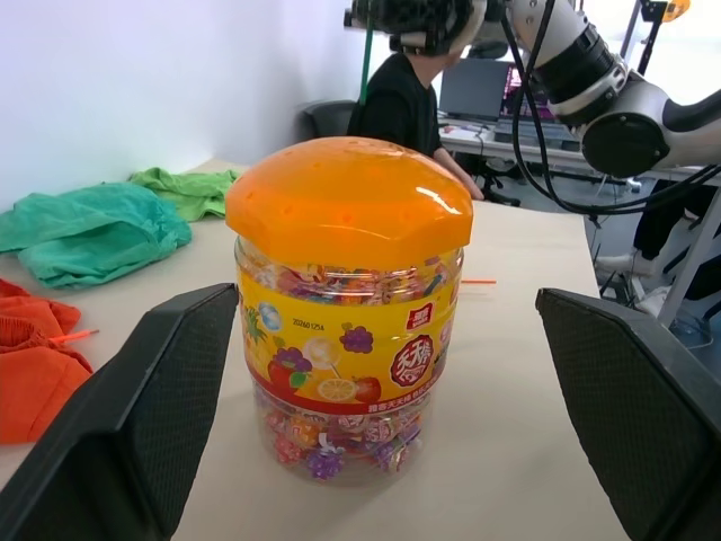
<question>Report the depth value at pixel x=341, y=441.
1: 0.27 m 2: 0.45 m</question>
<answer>1</answer>
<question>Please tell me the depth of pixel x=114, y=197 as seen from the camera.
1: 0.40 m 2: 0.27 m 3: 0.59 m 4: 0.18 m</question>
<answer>3</answer>
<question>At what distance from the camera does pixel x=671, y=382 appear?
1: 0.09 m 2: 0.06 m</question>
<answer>2</answer>
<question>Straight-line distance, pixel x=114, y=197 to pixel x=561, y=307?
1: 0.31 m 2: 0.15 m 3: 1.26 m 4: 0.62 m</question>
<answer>4</answer>
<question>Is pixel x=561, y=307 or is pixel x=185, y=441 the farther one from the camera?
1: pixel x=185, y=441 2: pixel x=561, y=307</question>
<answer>2</answer>
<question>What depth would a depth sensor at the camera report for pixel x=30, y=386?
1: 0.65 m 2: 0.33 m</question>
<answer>2</answer>
